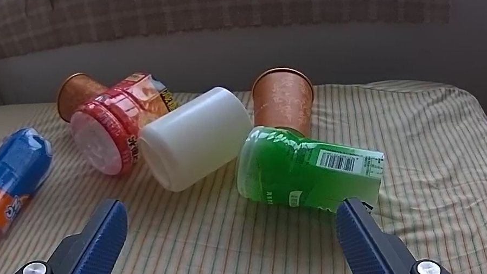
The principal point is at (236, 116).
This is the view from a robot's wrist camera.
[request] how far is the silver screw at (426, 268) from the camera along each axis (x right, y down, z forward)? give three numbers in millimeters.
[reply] 50, 40, 69
